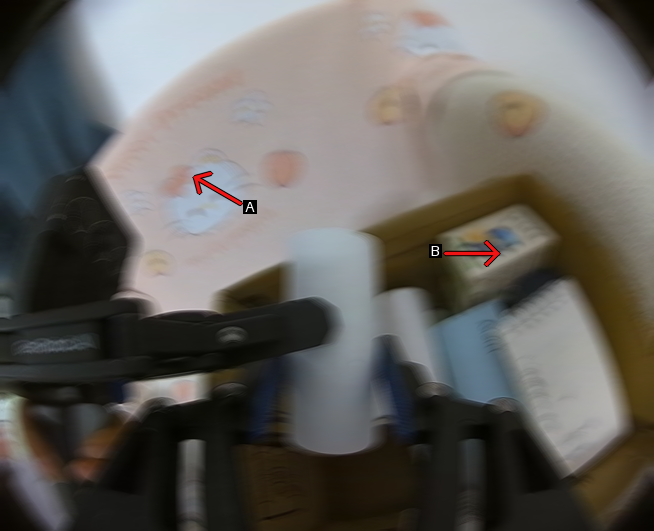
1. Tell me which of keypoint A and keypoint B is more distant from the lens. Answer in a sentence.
Keypoint A is further.
